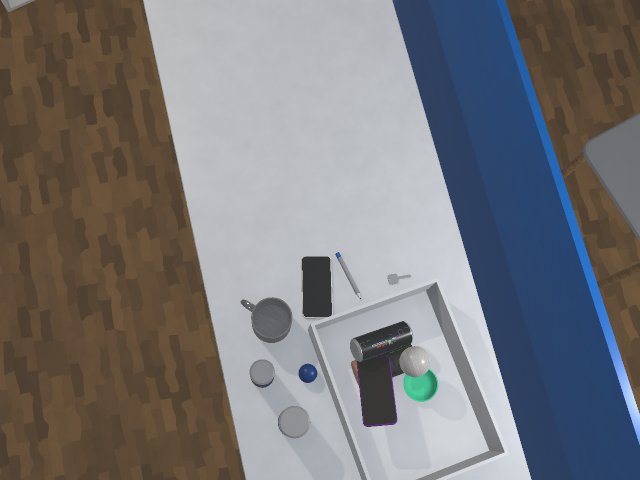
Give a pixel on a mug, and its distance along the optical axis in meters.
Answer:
(270, 319), 1.777 meters

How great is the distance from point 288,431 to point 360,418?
205 mm

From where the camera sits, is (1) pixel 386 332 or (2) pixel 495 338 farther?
(2) pixel 495 338

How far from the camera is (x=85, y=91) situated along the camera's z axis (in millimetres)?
2765

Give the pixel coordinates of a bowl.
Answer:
(421, 386)

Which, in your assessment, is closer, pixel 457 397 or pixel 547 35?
pixel 457 397

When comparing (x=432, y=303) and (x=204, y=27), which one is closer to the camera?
(x=432, y=303)

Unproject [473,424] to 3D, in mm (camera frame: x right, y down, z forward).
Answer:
(347, 417, 1754)

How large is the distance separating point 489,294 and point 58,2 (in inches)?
73.43

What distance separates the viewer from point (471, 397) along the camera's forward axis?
1.74 meters

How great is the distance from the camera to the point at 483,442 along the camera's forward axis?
1746 millimetres

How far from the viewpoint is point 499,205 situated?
2.06 metres

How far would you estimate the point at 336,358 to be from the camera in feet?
5.80

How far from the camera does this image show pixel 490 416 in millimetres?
1645

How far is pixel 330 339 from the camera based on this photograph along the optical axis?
1777 mm

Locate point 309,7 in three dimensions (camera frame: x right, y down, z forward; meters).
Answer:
(-0.027, -0.591, 1.972)

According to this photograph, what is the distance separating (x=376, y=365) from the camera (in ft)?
5.55

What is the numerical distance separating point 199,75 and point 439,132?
0.86 metres

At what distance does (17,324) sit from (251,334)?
1.16 meters
